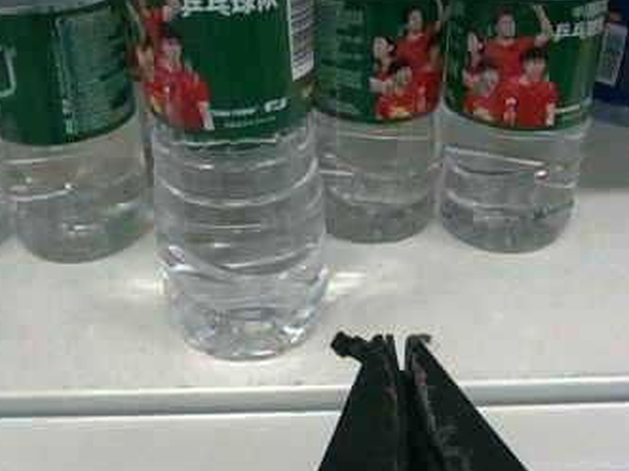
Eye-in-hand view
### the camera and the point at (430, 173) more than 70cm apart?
No.

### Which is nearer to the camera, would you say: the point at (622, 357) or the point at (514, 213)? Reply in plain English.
I'd say the point at (622, 357).

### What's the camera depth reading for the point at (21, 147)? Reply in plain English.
Around 30.7cm.

